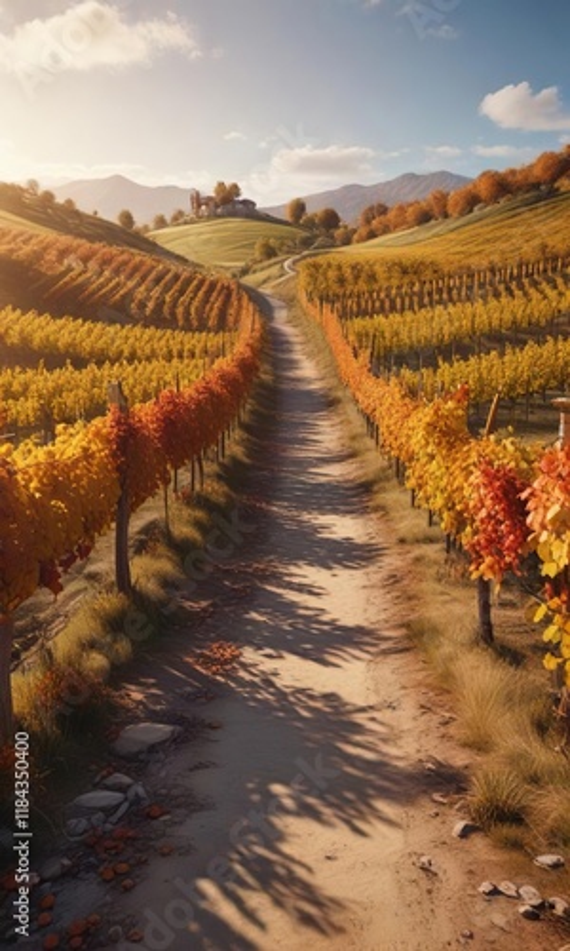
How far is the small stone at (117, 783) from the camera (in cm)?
748.8
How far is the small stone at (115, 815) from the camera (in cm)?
704.1
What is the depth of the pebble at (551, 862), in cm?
601.4
